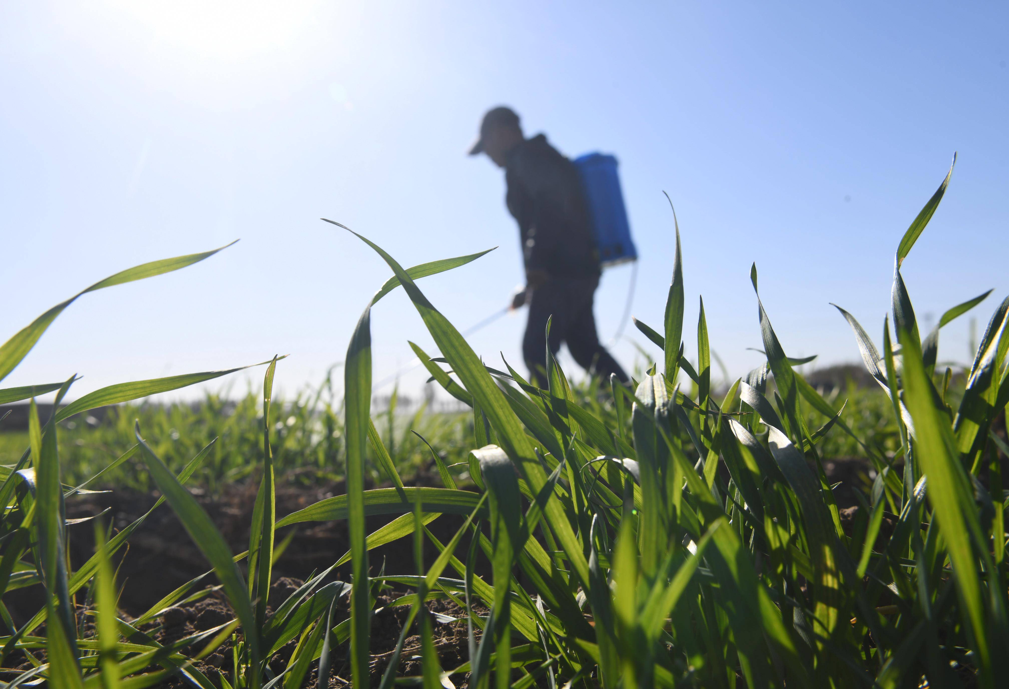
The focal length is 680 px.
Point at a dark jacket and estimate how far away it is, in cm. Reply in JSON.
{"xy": [550, 211], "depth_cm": 400.7}
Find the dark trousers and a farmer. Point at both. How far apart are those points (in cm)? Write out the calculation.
Dark trousers: at (566, 328), depth ≈ 390.7 cm
Farmer: at (550, 246), depth ≈ 395.3 cm
Difference in the image plane ≈ 48.4 cm
Depth difference = 395.3 - 390.7 = 4.6 cm
Straight-line distance = √(difference in the image plane² + depth difference²) = √(48.4² + 4.6²) = 48.6 cm
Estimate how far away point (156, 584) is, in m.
1.733
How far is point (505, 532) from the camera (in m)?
0.935
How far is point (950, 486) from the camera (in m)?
0.881
